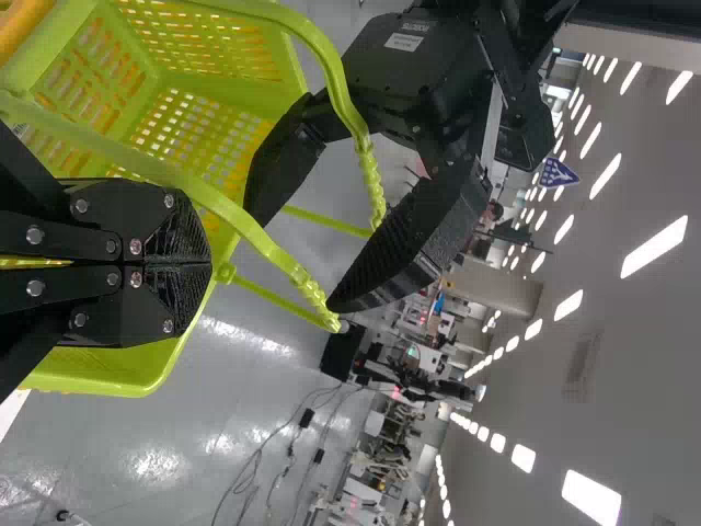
<question>dist the point at x=639, y=379 to the point at x=104, y=473?
A. 0.38 metres
B. 0.82 metres
C. 1.79 metres
D. 3.91 metres</question>
<answer>D</answer>
<question>the point at x=183, y=362 vs the point at x=342, y=340, which is further away
A. the point at x=342, y=340
B. the point at x=183, y=362</question>
<answer>A</answer>
<question>Please verify whether the lens is less than 3 metres from the point at x=639, y=379.
A. Yes
B. No</question>
<answer>B</answer>
